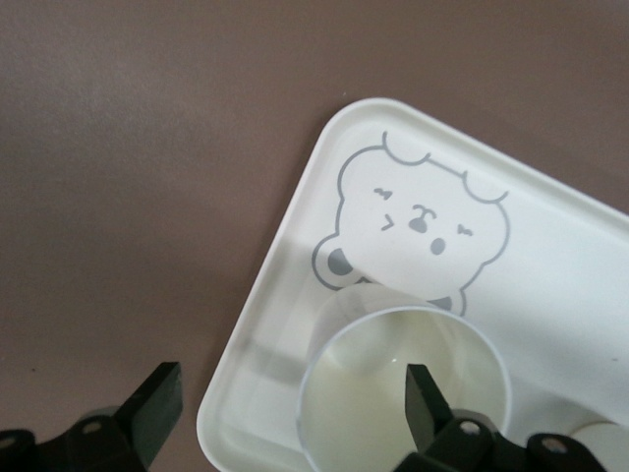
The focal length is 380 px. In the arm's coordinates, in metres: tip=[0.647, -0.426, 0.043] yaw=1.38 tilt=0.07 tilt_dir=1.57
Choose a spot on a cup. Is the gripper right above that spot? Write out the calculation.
Cup: at (374, 329)
Where the gripper would land: (293, 345)
Error right in the picture: about 0.046 m
Error up in the picture: about 0.007 m
Picture right, in the arm's axes = (cos(yaw), sin(yaw)) = (cos(1.38), sin(1.38)) = (0.190, 0.982)
Picture up, in the arm's axes = (-sin(yaw), cos(yaw)) = (-0.982, 0.190)
Move = error right * picture right + error up * picture up = 0.046 * (0.190, 0.982) + 0.007 * (-0.982, 0.190) = (0.002, 0.047) m
New position = tip + move = (0.647, -0.426) + (0.002, 0.047) = (0.649, -0.379) m
Distance to move = sqrt(0.002^2 + 0.047^2) = 0.047 m
Lined up (within 0.02 m)? 0.047 >= 0.02, so no
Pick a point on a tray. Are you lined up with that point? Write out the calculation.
Tray: at (405, 204)
Where the gripper would land: (293, 345)
Error right in the picture: about 0.064 m
Error up in the picture: about 0.076 m
Picture right, in the arm's axes = (cos(yaw), sin(yaw)) = (cos(1.38), sin(1.38)) = (0.190, 0.982)
Picture up, in the arm's axes = (-sin(yaw), cos(yaw)) = (-0.982, 0.190)
Move = error right * picture right + error up * picture up = 0.064 * (0.190, 0.982) + 0.076 * (-0.982, 0.190) = (-0.062, 0.077) m
New position = tip + move = (0.647, -0.426) + (-0.062, 0.077) = (0.585, -0.349) m
Distance to move = sqrt((-0.062)^2 + 0.077^2) = 0.099 m
Lined up (within 0.02 m)? 0.099 >= 0.02, so no
